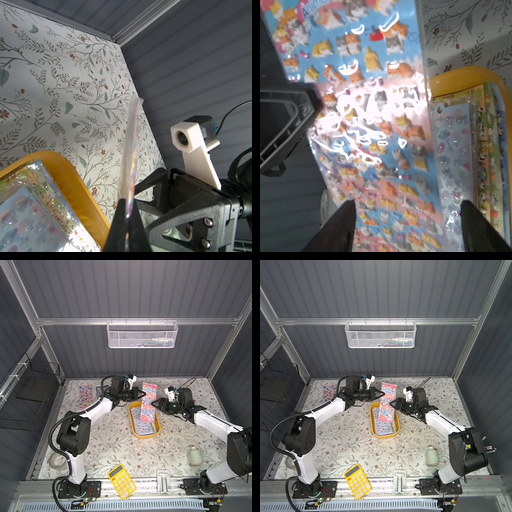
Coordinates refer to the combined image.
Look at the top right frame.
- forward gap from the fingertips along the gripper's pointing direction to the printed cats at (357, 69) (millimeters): 38
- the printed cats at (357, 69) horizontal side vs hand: left
